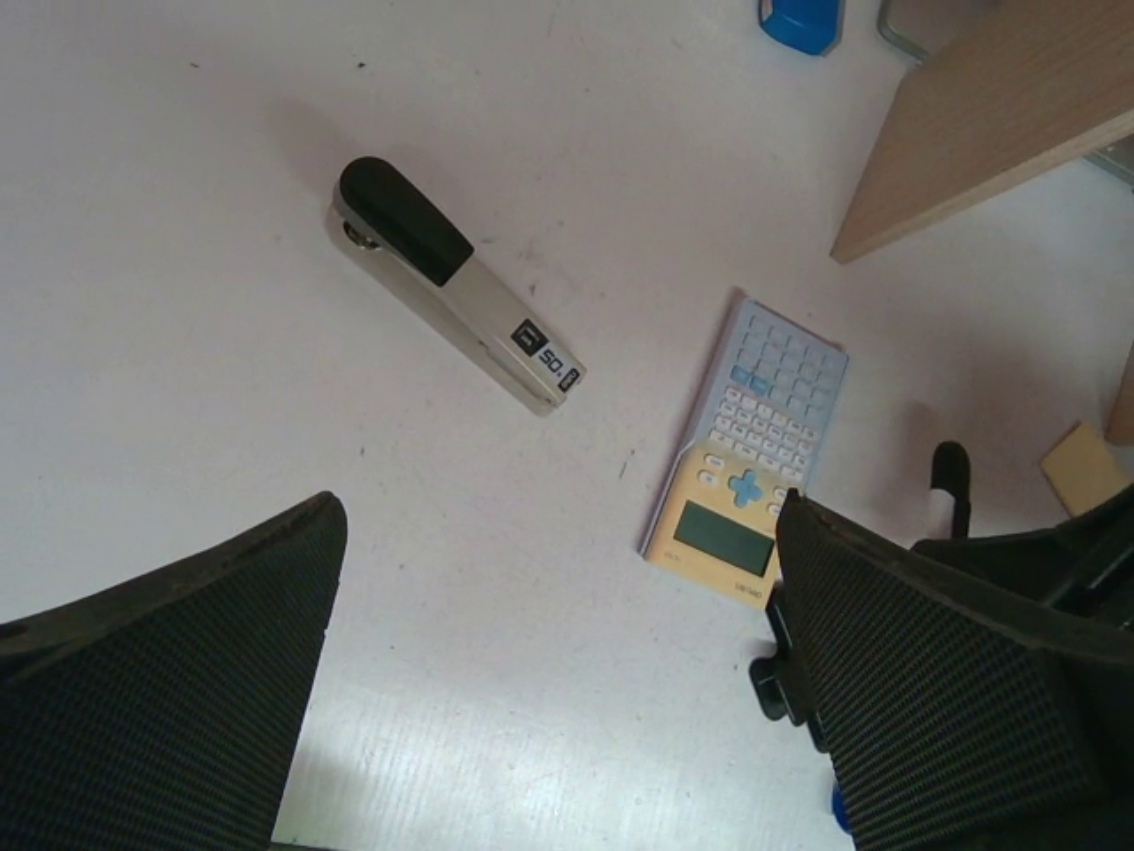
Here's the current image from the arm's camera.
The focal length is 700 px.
Guess the length of the calculator. [inches]
=> Approx. 6.2 inches
What's the range from the camera to the calculator, in inches?
=> Approx. 15.5 inches
